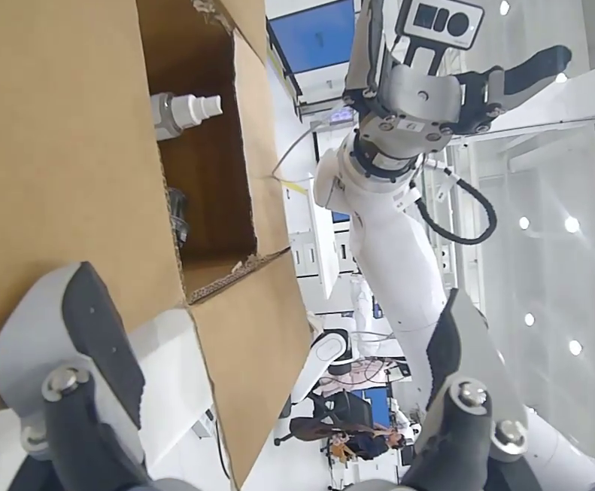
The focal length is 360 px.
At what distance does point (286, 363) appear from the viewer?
34.5cm

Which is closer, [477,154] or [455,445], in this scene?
[455,445]

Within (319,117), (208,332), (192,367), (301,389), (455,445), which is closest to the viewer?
(455,445)

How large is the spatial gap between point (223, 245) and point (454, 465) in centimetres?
38.7

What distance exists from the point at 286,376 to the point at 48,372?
276mm

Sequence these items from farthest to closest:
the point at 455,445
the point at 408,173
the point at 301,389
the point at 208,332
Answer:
the point at 301,389
the point at 408,173
the point at 208,332
the point at 455,445

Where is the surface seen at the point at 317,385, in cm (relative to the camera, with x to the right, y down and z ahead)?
(15.2, 102.4, 256.9)

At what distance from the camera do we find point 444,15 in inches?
12.36

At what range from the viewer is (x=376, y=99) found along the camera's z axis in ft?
0.875

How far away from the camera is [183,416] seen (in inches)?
18.71

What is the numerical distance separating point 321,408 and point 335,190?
8.830 feet

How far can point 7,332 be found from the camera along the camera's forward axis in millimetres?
78

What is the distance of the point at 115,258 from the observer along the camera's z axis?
5.31 inches

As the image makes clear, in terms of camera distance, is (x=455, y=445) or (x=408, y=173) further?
(x=408, y=173)

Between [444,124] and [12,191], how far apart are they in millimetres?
274

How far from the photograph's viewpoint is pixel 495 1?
245.24 inches

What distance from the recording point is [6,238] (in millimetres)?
94

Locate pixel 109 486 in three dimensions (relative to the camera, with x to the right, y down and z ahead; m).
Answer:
(-0.036, 0.046, 0.061)

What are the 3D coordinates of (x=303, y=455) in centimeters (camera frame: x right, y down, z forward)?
(7.3, 230.0, 375.1)

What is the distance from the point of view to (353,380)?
7.016 feet

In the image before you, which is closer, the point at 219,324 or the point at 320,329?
the point at 219,324

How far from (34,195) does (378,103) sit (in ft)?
0.759

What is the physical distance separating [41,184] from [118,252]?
0.039 m
